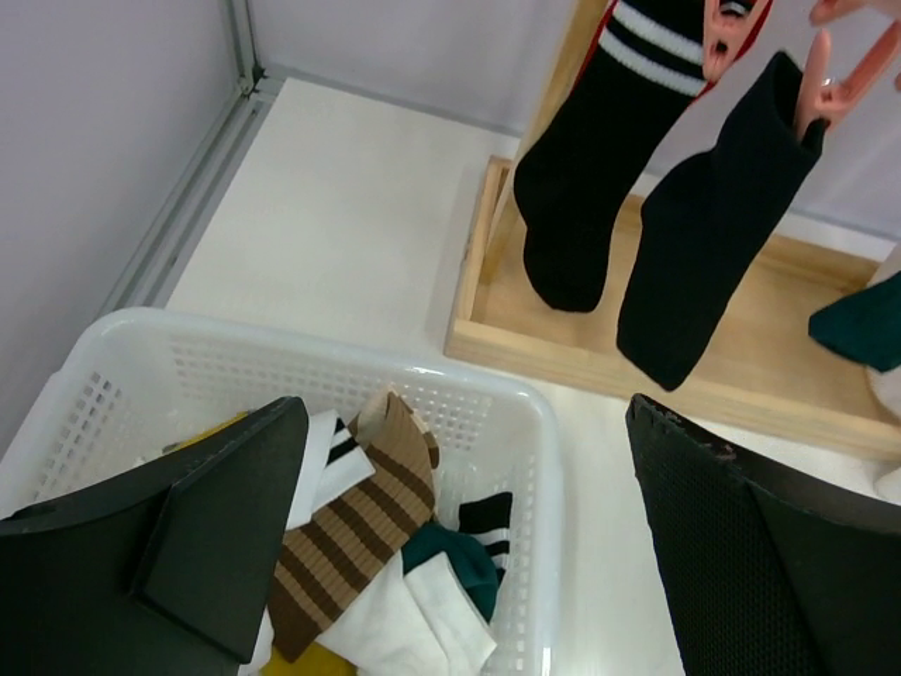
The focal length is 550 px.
[request] Which of the black sock located at (642, 76) or the white sock located at (452, 616) would a right-to-left scan of the image pass over first?
[reply] The black sock.
[request] If the gripper is at the image centre, which way, left or right, must it move in the image to reach the basket located at (148, 379)?
[reply] Left.
[request] Setting something down next to the black sock located at (642, 76) but not between the white sock located at (452, 616) and the black sock located at (642, 76), which side of the black sock located at (642, 76) should it go, left or right?
[reply] Right.
[request] After turning the picture upside down, would the black sock located at (642, 76) end up nearer the top edge than the white sock located at (452, 616)?
[reply] No.
